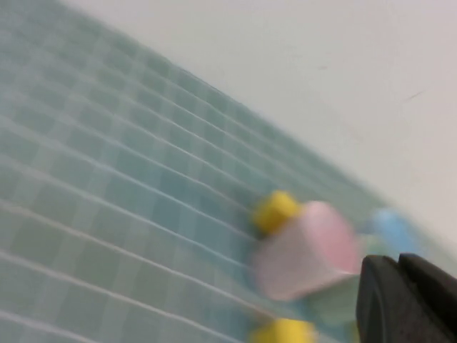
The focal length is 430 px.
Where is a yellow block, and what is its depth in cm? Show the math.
Location: (278, 207)
Opposite edges: (258, 226), (291, 197)
Size in pixels = √((291 − 258)² + (226 − 197)²) = 44 px
True size ≈ 5.0 cm
Distance from the camera = focal length × true size ÷ size in pixels = 430 × 5.0 ÷ 44 = 48.9 cm
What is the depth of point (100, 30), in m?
0.54
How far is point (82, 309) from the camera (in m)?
0.30
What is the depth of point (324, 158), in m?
0.71
